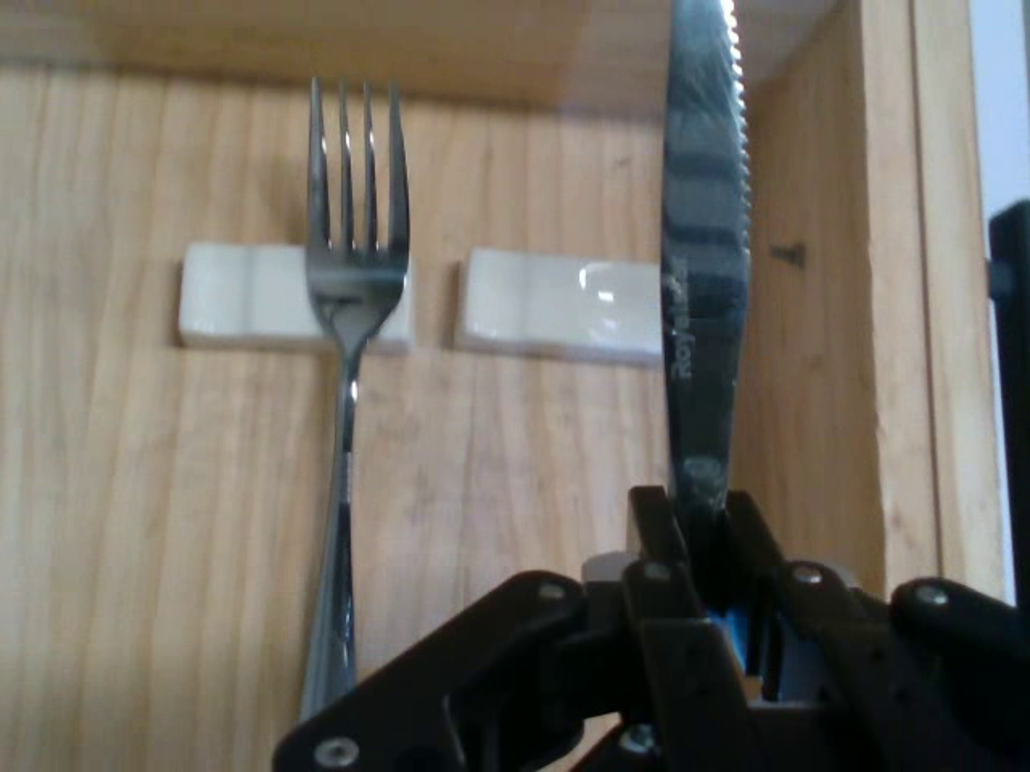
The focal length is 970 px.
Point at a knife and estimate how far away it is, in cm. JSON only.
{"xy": [704, 306], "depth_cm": 16.4}
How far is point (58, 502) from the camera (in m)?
0.314
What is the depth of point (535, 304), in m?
0.328
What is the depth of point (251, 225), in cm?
33.8
